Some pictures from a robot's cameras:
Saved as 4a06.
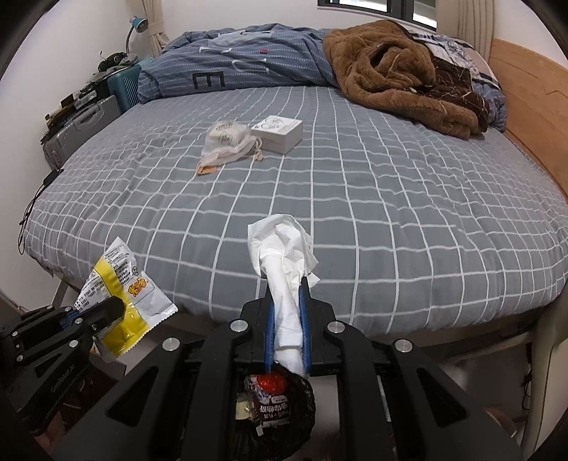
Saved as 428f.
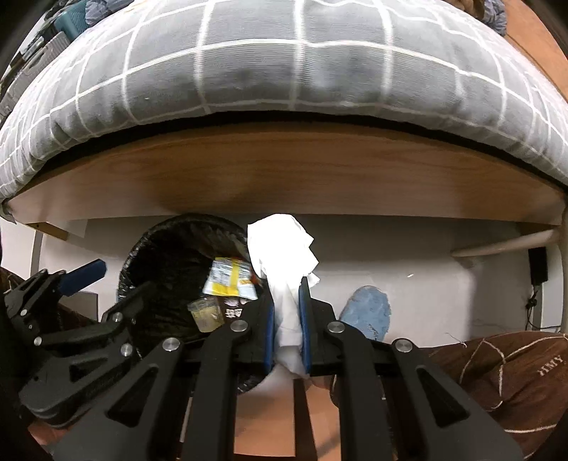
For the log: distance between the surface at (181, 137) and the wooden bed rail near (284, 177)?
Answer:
The distance is about 0.105 m.
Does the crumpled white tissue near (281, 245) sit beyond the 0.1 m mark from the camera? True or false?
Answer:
true
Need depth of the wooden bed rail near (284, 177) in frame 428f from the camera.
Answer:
The depth is 0.211 m.
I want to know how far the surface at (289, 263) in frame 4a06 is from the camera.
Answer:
0.124 m, roughly.
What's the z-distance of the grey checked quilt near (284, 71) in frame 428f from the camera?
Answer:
The depth is 0.086 m.
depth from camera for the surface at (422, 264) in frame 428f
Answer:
The camera is 0.526 m from the surface at (422, 264) in frame 428f.
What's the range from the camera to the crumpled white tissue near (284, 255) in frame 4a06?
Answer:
Looks like 0.126 m.
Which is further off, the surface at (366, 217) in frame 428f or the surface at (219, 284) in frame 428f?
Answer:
The surface at (366, 217) in frame 428f is further.
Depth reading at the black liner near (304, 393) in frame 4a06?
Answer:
I'd estimate 0.329 m.
